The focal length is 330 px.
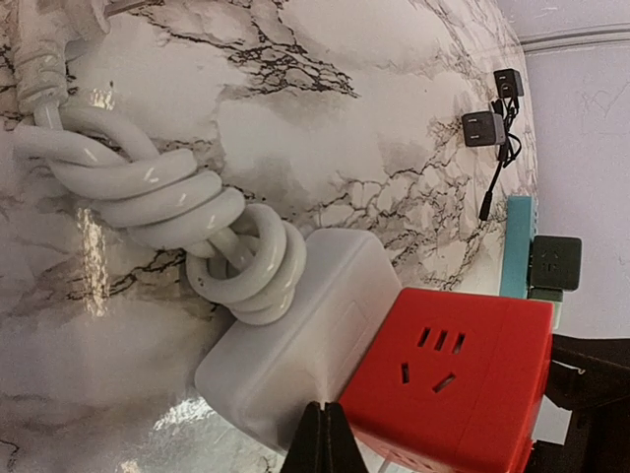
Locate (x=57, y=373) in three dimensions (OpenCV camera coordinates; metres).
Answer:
(-0.074, 0.037, 0.068)

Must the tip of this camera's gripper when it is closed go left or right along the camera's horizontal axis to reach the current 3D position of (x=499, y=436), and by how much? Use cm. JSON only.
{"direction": "right", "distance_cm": 4.5}

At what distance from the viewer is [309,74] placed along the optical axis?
0.13 m

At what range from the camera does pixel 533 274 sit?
314 millimetres

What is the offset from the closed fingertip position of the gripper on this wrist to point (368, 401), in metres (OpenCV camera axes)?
(0.014, -0.004, 0.002)

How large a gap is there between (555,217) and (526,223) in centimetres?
31.5

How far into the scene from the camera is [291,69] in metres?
0.12

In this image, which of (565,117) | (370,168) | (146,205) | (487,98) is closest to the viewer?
(146,205)

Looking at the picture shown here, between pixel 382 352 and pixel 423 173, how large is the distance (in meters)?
0.13

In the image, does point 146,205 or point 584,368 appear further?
point 584,368

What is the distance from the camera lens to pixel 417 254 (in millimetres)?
196

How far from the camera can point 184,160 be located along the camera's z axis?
0.07 metres

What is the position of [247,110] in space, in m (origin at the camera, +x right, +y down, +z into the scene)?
(-0.026, -0.047, 0.109)

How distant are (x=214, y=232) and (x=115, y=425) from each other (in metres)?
0.07

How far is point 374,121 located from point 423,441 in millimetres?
143

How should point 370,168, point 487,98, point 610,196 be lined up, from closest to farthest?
point 370,168, point 487,98, point 610,196

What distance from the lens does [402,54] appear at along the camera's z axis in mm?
180

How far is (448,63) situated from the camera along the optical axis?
0.23 metres

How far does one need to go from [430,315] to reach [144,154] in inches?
3.93

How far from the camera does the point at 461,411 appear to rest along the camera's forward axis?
7.8cm

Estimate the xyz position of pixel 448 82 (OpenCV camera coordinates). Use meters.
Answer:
(0.100, -0.126, 0.227)

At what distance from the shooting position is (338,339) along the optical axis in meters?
0.10

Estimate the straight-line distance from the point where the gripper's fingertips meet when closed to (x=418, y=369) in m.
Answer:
0.03

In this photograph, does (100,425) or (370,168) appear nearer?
(100,425)

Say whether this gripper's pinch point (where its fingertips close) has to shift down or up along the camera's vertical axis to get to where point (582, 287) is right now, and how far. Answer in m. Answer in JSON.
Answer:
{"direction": "down", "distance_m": 0.033}

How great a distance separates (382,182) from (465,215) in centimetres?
11.8

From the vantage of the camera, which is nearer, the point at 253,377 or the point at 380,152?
the point at 253,377
